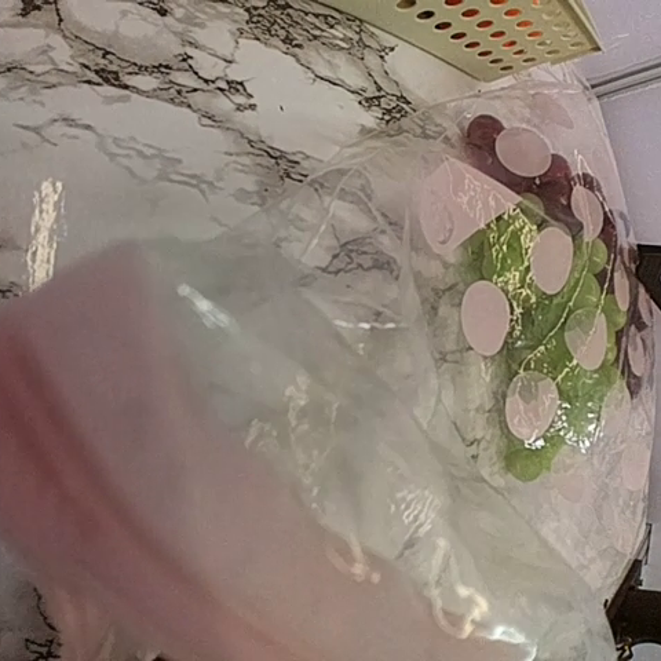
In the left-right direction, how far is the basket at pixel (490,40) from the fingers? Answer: 10 centimeters to the right.
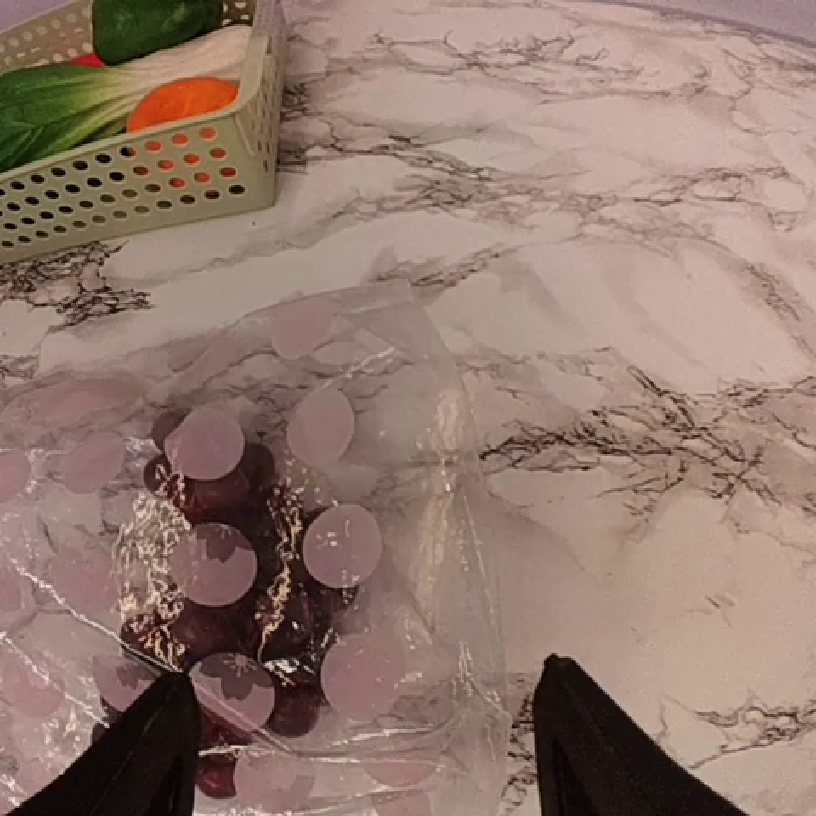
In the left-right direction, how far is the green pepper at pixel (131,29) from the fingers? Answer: 15 centimeters to the left.
